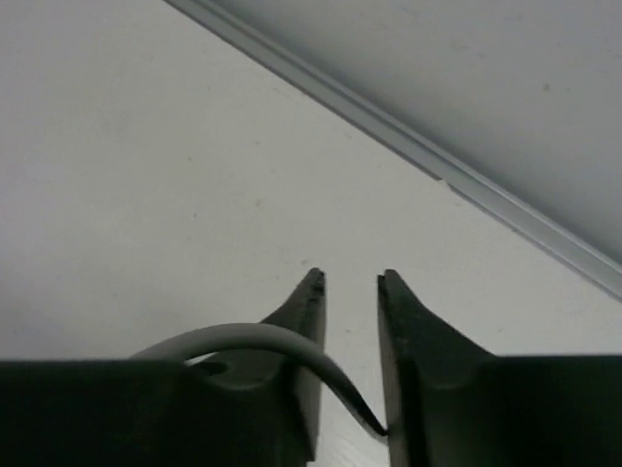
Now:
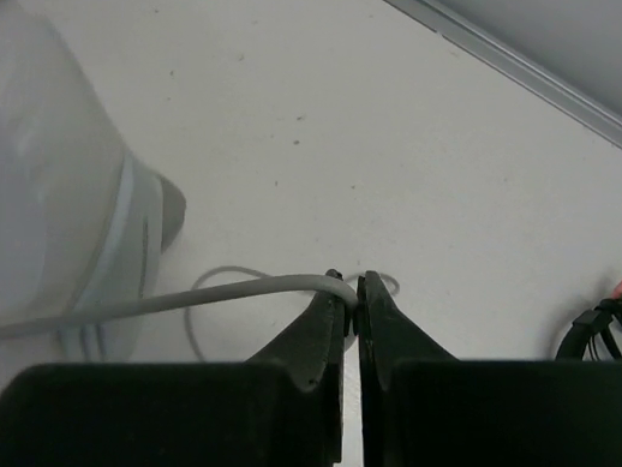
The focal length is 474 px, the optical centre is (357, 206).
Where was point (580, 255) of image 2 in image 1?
hidden
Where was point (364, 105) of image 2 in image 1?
[365, 251]
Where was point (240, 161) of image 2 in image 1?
[244, 302]
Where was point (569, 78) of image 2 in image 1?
[571, 227]
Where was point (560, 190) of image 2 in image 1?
[555, 344]
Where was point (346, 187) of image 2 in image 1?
[340, 333]
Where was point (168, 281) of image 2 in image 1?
hidden
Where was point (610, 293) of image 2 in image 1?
hidden
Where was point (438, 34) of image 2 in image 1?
[443, 183]
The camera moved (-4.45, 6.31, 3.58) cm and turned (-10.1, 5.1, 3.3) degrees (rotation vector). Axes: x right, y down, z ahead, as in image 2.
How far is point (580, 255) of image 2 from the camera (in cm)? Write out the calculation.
Same point in image 1: hidden, so can't triangulate
Depth by eye ≈ 48.4 cm
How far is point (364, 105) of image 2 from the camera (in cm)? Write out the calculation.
Same point in image 1: (365, 251)
Lens distortion: small
With the camera's turn undone = (365, 251) rotated by (10.1, -5.1, -3.3) degrees = (323, 168)
Disparity in y = 168 - 105 = 63 px
Pixels from centre = 168 - 206 = -38 px
Depth = (focal length · move down - pixels from centre · move ahead) / disparity = (474 · 6.31 - (-38) · 3.58) / 63 = (2990.94 - (-136.04)) / 63 = 3126.98 / 63 = 49.6 cm
